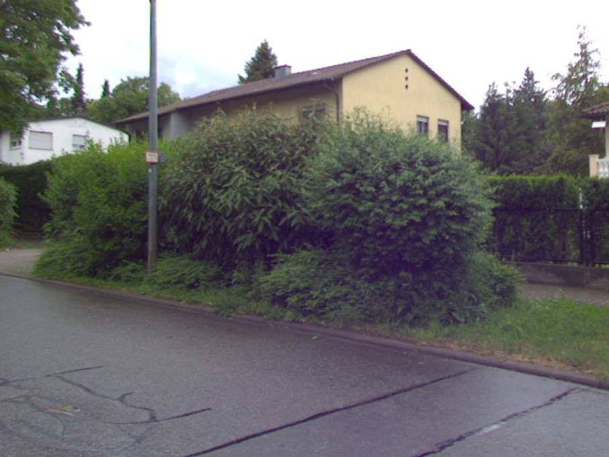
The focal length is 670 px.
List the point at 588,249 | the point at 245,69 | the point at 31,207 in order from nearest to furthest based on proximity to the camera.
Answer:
1. the point at 588,249
2. the point at 31,207
3. the point at 245,69

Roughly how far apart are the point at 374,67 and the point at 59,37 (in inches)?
584

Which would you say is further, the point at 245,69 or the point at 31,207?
the point at 245,69

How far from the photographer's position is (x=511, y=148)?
57812mm

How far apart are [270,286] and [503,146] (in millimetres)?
51504

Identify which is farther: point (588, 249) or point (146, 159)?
point (146, 159)

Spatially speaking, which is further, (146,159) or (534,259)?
(146,159)

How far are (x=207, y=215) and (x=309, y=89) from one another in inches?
925

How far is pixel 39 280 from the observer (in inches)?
563

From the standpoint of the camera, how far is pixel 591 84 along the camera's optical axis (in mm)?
32522

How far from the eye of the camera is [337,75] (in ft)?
110

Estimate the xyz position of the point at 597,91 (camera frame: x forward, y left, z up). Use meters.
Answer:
(35.79, -16.71, 7.55)

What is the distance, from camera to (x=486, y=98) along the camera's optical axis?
60.0m

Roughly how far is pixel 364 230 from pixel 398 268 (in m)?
0.67

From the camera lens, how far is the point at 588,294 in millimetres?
10166

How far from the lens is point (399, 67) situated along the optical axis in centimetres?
3507

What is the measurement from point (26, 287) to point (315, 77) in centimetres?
2486

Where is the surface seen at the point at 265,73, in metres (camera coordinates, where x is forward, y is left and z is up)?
(61.20, 3.44, 13.73)

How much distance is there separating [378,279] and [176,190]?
14.5 feet

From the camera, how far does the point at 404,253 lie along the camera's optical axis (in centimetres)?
813

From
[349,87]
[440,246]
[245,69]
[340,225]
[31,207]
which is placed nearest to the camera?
[440,246]

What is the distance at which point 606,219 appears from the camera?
10650 millimetres

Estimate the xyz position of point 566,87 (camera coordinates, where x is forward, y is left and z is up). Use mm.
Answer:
(34726, -14390, 7454)
